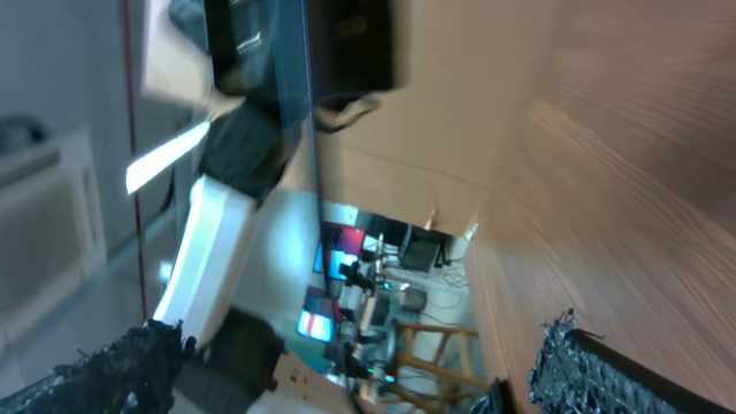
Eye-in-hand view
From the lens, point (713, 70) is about 0.4 meters away.
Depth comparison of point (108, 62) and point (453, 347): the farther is point (453, 347).
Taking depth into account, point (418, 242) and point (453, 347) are 1.2 meters apart.
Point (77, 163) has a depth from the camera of 2.1 meters.
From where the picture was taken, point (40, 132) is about 2.1 meters away.
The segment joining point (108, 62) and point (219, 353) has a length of 2.7 meters.
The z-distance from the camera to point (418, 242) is 3.8 meters.
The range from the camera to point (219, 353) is 0.4 meters.
